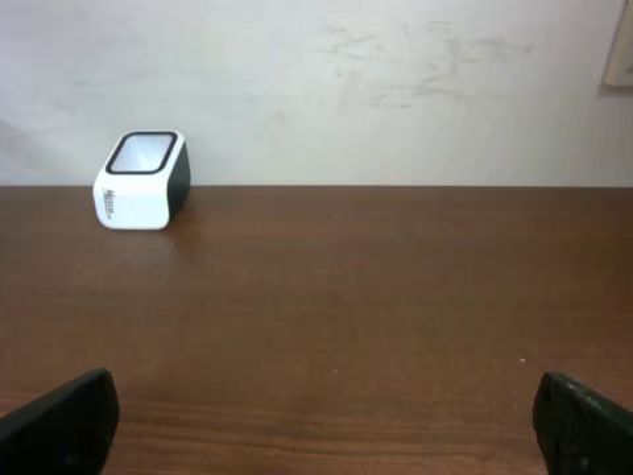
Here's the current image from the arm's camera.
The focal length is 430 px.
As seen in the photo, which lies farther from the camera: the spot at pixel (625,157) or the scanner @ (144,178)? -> the spot at pixel (625,157)
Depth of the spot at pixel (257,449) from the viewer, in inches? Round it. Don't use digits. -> eleven inches
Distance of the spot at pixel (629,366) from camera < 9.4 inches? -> no
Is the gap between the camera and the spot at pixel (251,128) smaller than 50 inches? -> yes
